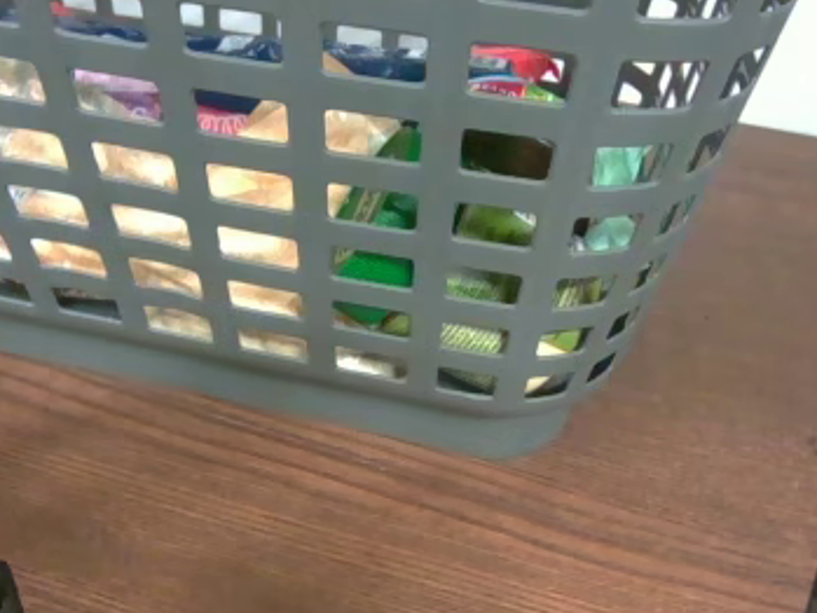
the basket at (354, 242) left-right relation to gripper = Left
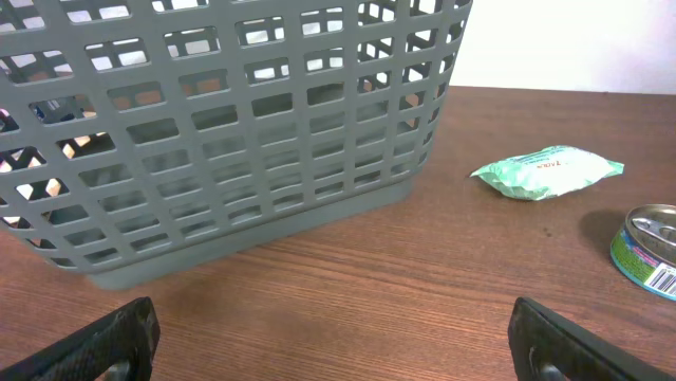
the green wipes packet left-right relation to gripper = Right
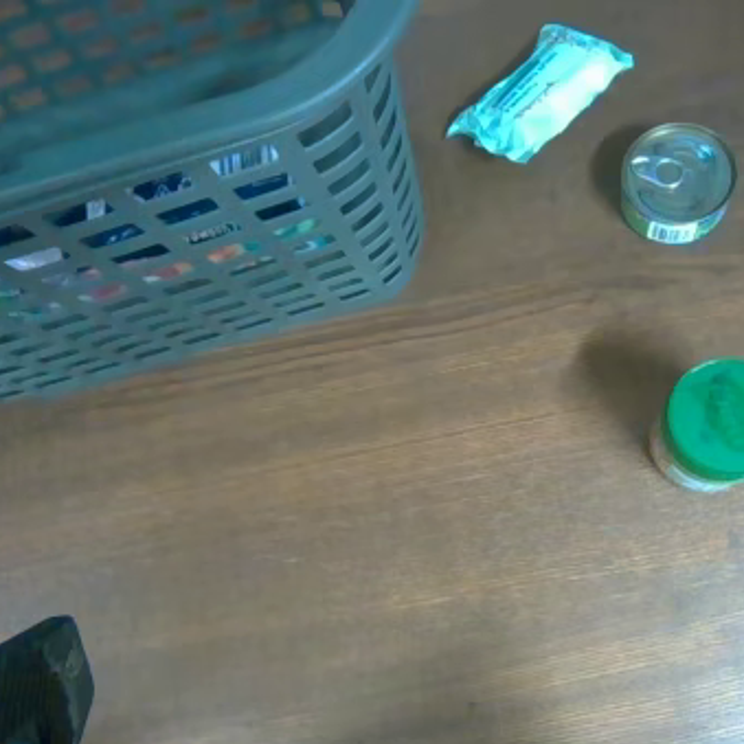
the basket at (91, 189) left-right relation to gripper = Left
